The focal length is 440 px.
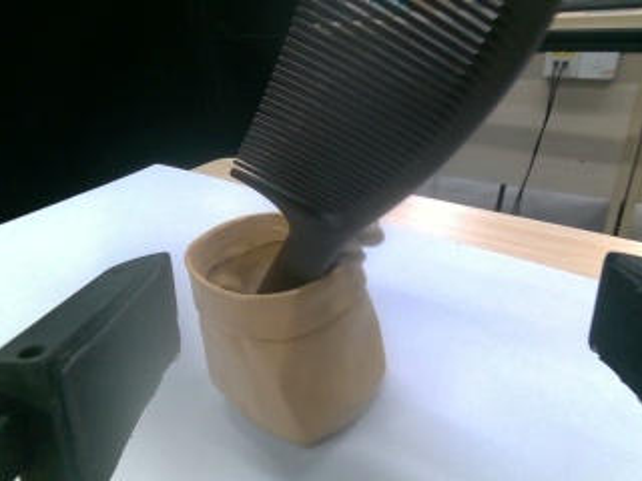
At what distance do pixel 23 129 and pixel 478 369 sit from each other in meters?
0.990

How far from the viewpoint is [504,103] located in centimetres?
127.0

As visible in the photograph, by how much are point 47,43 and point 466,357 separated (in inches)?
41.28

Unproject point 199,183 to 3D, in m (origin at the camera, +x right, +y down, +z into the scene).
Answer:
(-0.131, -0.062, 0.479)

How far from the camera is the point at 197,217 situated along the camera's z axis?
40.5 centimetres

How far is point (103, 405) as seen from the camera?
6.5cm

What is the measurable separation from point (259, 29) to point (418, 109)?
4.346 feet

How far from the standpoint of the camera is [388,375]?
8.50 inches

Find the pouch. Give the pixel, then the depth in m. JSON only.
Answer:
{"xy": [291, 331], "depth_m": 0.160}

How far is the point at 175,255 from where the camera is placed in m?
0.347

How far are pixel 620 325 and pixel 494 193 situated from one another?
176.9cm

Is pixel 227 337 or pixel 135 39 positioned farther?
pixel 135 39

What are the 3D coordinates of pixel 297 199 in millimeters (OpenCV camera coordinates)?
(-7, -13, 133)

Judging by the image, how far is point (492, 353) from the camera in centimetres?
22.0

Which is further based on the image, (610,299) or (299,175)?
(299,175)

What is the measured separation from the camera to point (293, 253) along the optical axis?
0.153 m

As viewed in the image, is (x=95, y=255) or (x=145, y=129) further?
(x=145, y=129)

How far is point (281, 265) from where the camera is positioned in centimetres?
16.2
